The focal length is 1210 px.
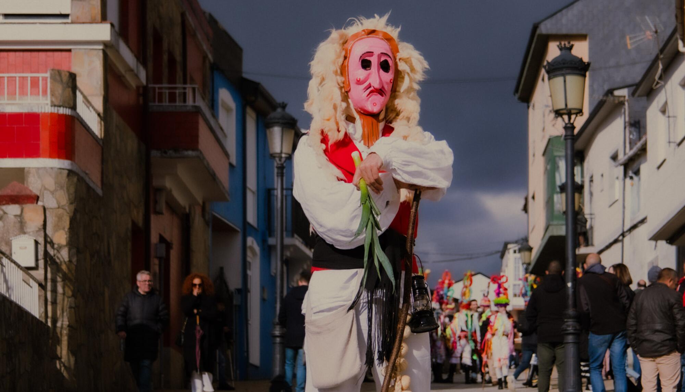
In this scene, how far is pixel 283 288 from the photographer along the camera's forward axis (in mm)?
16656

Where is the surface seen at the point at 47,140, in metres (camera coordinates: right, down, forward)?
(-3.52, -0.66, 14.45)

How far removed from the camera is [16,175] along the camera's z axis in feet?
49.1

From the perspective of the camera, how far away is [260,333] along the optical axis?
3152cm

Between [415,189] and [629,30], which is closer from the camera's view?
[415,189]

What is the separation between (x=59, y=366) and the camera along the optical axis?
45.4ft

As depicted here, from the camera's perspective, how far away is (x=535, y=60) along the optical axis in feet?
137

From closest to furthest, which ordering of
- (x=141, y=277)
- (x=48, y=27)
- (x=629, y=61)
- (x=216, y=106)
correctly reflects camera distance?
1. (x=141, y=277)
2. (x=48, y=27)
3. (x=216, y=106)
4. (x=629, y=61)

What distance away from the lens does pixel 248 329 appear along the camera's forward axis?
99.1ft

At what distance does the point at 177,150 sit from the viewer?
1948 cm

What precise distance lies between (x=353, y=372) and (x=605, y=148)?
28505 millimetres

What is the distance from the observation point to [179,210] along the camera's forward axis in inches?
891

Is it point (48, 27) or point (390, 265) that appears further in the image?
point (48, 27)

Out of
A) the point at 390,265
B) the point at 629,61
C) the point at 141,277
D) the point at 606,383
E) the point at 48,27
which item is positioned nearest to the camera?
the point at 390,265

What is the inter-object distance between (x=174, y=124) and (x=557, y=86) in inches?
318

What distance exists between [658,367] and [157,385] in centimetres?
958

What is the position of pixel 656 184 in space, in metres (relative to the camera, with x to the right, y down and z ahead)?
(6.29, -0.23, 24.23)

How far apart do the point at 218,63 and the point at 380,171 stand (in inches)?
937

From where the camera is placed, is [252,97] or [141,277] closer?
[141,277]

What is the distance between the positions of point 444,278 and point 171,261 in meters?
12.8

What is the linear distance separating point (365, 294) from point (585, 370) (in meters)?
12.2

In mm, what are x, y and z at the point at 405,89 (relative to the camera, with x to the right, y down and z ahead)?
(284, -481, 5461)

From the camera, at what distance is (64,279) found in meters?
14.3
